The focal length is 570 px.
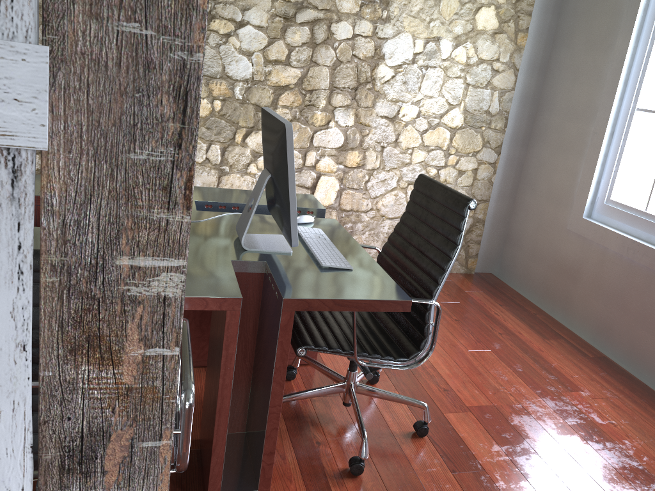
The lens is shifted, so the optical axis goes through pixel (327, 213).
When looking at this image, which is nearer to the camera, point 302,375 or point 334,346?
point 334,346

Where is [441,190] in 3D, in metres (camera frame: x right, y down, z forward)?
(0.44, -0.09, 2.19)

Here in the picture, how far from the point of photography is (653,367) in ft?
10.1

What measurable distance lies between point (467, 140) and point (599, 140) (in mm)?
860

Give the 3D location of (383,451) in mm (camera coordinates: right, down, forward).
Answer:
(218, 924, 2204)

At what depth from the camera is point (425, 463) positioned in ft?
7.11

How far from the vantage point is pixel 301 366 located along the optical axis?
107 inches

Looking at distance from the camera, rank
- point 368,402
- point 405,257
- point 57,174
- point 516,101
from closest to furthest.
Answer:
1. point 57,174
2. point 405,257
3. point 368,402
4. point 516,101

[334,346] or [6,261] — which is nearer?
[6,261]

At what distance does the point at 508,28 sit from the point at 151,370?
3.74m

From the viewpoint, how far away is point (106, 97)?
668mm

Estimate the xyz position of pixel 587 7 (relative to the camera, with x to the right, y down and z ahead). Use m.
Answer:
(1.71, -1.35, 3.72)

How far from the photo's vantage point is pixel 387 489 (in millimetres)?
2007

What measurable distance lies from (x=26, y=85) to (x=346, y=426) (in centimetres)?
201

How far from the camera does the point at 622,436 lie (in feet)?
8.32

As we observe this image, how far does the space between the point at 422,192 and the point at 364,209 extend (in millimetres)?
1677

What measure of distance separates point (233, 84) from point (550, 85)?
2229 millimetres

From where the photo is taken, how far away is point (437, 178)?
4068 mm

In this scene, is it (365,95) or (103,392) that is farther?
(365,95)

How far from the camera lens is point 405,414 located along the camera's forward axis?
8.07 feet

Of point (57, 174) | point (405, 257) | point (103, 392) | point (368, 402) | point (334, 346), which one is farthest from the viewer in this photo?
point (368, 402)

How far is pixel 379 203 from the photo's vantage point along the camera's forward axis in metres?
4.01

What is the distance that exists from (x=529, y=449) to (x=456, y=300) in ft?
4.99
